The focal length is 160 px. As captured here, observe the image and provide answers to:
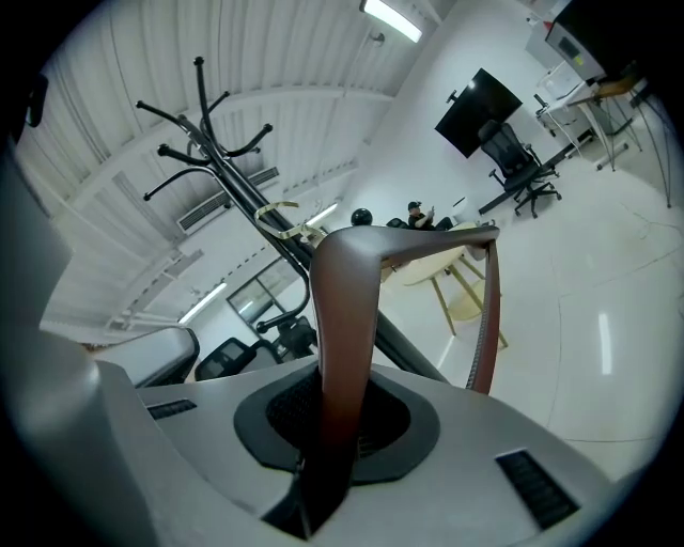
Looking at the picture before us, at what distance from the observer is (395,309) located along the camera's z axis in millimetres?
3262

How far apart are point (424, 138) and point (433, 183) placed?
1068 millimetres

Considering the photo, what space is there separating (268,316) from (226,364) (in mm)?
4249

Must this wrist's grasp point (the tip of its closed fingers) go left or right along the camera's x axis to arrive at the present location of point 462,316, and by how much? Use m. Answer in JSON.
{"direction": "right", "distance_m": 1.007}

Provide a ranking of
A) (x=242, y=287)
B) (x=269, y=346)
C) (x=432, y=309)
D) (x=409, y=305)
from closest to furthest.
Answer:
(x=269, y=346)
(x=432, y=309)
(x=409, y=305)
(x=242, y=287)

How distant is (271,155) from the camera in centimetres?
226.9

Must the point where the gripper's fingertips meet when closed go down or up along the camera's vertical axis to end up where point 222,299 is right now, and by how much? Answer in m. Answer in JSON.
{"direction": "down", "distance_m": 0.780}

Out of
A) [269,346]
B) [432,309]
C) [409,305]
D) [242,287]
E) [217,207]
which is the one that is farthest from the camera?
[242,287]

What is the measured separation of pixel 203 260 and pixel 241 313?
2.353m

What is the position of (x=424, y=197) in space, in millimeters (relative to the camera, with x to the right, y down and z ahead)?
(2232, -1949, 3693)

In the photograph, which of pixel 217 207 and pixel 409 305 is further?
pixel 409 305

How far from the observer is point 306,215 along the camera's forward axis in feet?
16.954

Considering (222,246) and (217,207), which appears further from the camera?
(222,246)

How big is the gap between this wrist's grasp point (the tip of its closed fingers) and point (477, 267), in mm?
2659

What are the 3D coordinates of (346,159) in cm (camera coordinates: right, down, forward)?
(23.1, -321.8, 408.4)

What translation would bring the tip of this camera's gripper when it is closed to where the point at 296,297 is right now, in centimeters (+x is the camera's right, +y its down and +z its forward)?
(-137.2, 77.9, 506.4)

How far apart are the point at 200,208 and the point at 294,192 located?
2.210 m

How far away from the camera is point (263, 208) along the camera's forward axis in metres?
0.258

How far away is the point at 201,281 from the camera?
130.11 inches

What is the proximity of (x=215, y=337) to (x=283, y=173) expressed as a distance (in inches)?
182.04

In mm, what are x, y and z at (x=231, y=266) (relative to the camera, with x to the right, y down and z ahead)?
(-2993, -157, 4042)

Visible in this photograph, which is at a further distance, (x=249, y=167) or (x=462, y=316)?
(x=249, y=167)

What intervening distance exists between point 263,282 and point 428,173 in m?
5.591

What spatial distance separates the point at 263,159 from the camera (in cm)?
221.1

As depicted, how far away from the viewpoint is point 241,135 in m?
1.568

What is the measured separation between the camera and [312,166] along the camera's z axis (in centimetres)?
330.8

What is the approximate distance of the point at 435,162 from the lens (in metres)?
2.945
